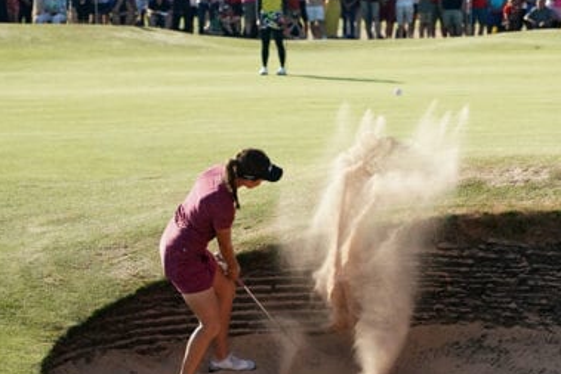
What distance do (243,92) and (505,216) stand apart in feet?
48.1

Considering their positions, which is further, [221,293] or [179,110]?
[179,110]

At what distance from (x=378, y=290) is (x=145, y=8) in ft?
113

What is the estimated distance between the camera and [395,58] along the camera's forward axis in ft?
128

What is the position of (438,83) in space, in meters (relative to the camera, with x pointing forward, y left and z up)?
(30.09, -3.37, 2.21)

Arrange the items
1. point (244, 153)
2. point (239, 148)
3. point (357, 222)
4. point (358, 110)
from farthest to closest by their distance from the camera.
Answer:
point (358, 110)
point (239, 148)
point (357, 222)
point (244, 153)

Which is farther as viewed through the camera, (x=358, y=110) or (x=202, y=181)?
(x=358, y=110)

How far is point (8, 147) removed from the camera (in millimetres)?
20406

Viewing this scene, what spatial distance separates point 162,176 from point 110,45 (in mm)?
25432

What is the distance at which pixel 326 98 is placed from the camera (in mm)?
26019

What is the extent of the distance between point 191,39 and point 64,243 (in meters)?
29.7

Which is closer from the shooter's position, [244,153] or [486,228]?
[244,153]

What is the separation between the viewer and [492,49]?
1598 inches

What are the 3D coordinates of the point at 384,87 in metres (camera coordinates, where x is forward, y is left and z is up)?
(28.47, -2.08, 1.99)

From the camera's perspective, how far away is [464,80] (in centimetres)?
3077

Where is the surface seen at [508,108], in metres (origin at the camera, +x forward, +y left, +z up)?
(23.33, -3.77, 1.30)

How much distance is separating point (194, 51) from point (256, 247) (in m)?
28.5

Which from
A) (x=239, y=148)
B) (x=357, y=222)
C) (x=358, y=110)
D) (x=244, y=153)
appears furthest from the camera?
(x=358, y=110)

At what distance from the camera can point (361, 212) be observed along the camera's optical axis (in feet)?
45.3

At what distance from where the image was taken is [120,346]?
43.7ft

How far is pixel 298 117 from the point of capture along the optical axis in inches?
895

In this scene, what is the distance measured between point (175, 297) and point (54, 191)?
3.63 m

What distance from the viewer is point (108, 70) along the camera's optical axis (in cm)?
3757
